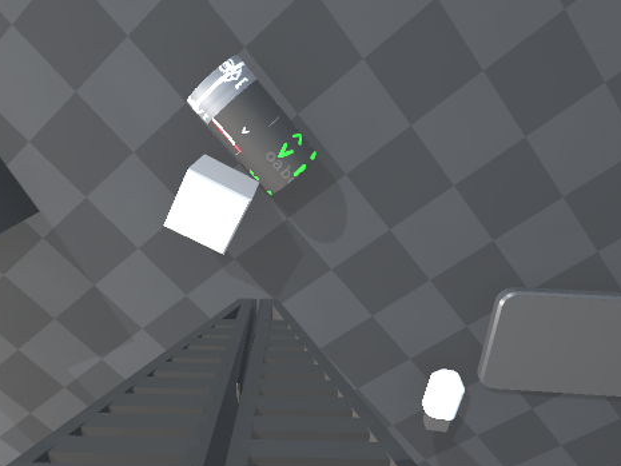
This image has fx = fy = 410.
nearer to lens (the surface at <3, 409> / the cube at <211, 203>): the cube at <211, 203>
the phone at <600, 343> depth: 26.3 centimeters
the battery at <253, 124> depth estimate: 18.7 centimeters
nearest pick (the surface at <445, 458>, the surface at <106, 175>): the surface at <106, 175>
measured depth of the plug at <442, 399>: 27.0 centimeters
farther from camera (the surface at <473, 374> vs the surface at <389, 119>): the surface at <473, 374>
